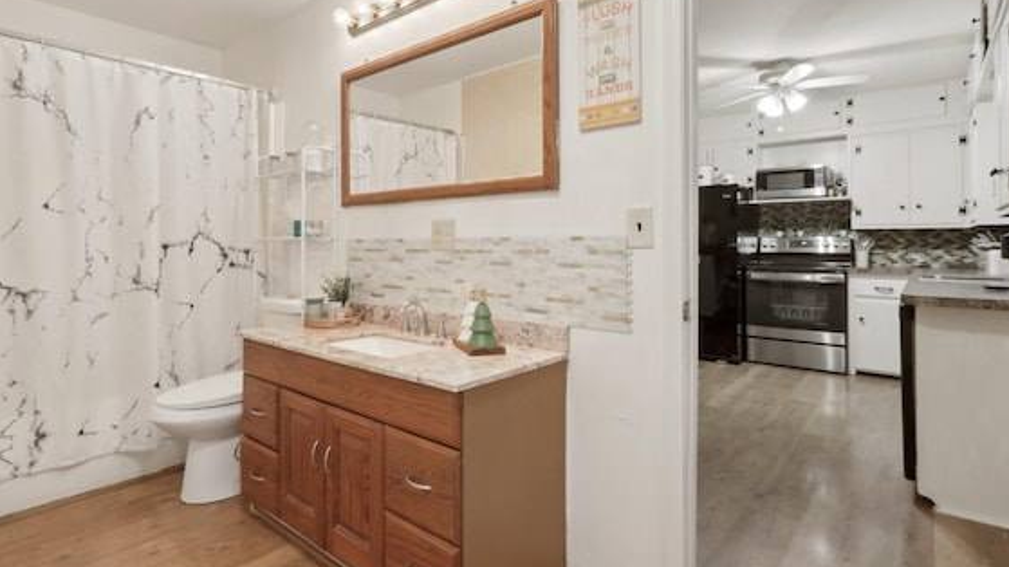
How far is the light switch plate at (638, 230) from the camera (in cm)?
159.4
